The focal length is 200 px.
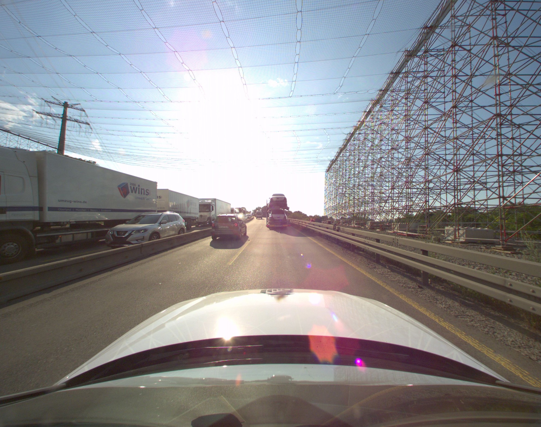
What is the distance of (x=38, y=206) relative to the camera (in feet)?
24.1

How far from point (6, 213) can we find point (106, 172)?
4502 millimetres

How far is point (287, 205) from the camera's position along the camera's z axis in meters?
21.1

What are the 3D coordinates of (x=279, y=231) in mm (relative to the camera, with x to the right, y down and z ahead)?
(447, 1705, 18018)

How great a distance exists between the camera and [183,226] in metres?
12.1

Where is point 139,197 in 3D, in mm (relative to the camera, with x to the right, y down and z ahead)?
(-8671, -951, 13032)

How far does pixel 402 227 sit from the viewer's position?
2010 centimetres

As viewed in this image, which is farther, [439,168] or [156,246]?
[439,168]

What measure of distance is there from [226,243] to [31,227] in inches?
280

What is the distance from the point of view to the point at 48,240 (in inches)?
305

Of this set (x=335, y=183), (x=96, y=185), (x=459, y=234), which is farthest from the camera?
(x=335, y=183)

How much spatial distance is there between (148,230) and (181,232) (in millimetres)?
3123

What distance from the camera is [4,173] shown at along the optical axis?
6.49m

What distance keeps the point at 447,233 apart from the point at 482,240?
5.75ft

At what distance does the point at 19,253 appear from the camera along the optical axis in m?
6.84

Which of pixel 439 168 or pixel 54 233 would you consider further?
pixel 439 168

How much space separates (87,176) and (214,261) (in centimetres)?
788

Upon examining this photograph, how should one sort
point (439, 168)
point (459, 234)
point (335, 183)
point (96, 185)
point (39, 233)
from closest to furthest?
1. point (39, 233)
2. point (96, 185)
3. point (459, 234)
4. point (439, 168)
5. point (335, 183)

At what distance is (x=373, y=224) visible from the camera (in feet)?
91.2

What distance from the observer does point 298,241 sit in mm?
11175

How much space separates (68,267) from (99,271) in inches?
30.2

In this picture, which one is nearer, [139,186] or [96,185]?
[96,185]

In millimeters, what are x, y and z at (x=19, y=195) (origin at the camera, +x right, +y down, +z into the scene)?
(-8601, -566, 6826)
